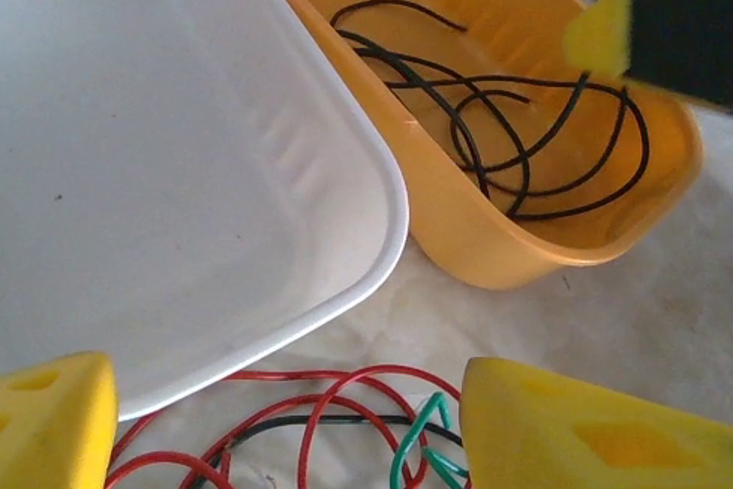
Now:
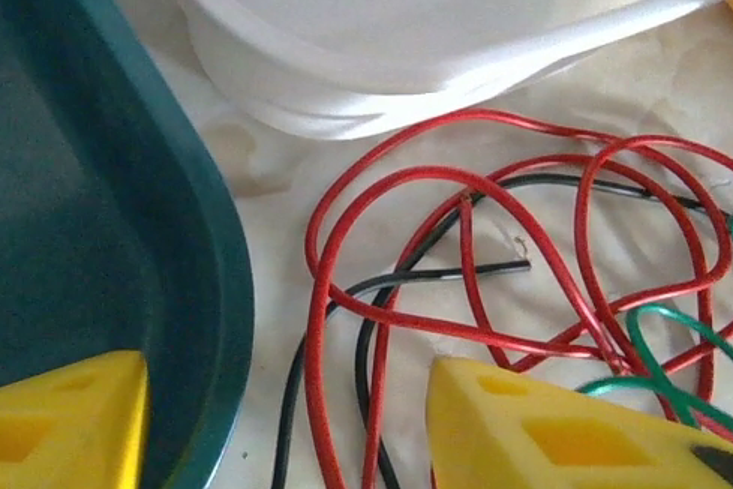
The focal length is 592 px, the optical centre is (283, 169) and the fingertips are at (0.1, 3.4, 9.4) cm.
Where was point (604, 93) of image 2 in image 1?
[335, 336]
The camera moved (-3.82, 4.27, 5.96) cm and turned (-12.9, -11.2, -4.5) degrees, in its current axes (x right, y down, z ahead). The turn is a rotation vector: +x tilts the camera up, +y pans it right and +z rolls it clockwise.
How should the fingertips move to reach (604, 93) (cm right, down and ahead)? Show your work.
Match in image 1: (335, 336)
Lens distortion: small
Without the rotation = (335, 336) rotated by (12.9, 11.2, 4.5) degrees = (443, 210)
Disparity in x = 443 − 604 = -161 px
Pixels from centre = 443 − 283 = 160 px
Depth = (focal length × move right − pixels from centre × move ahead) / disparity = (592 × (-3.82) − 160 × 5.96) / (-161) = (-2261.44 − 953.6) / (-161) = -3215.04 / (-161) = 20.0 cm
Right of the camera = (x − centre x) × depth / focal length = (604 − 283) × 20.0 / 592 = 10.8 cm
Down from the camera = (y − centre y) × depth / focal length = (93 − 169) × 20.0 / 592 = -2.6 cm
From the fingertips = (right, down, depth) − fingertips = (10.8, -2.6, 20.0) − (0.1, 3.4, 9.4) = (10.7, -6.0, 10.6) cm
Would the fingertips close on that exact spot? no
